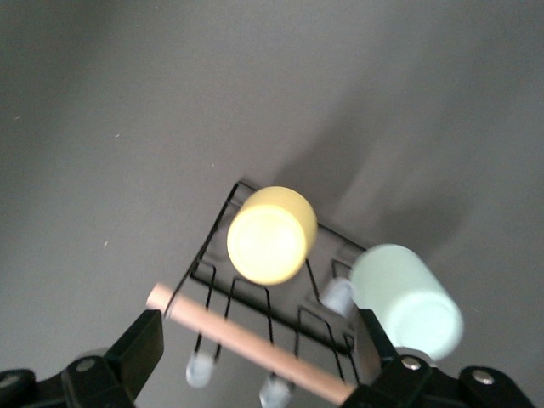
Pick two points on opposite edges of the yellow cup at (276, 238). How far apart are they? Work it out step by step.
Physical size ≈ 5.7 cm
Opposite edges: (235, 215), (307, 255)
Size in pixels = √((307 - 235)² + (255 - 215)²) = 82 px
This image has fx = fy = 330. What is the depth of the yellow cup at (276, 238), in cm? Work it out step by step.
Depth = focal length · physical size / size in pixels = 330 · 5.7 / 82 = 22.9 cm
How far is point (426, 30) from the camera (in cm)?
34.6
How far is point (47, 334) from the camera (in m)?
0.41
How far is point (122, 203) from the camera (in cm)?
38.1
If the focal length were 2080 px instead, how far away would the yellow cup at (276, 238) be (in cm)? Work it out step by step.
Depth = focal length · physical size / size in pixels = 2080 · 5.7 / 82 = 144.6 cm
